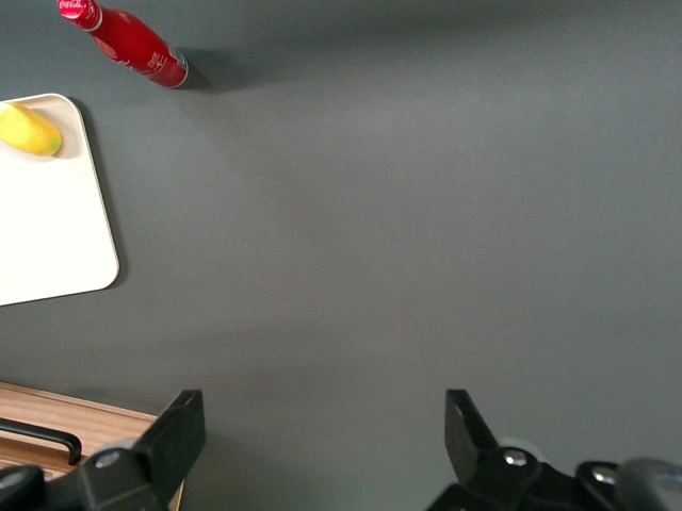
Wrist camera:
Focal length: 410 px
Query: Estimate the left/right move needed to align the gripper with the bottle at <122, 36>.
[A] 9 in right
[B] 9 in left
Result: B
Query: what's the forward distance to the bottle at <122, 36> from the fingertips along the gripper's axis
[A] 11 in
[B] 5 in
Result: A
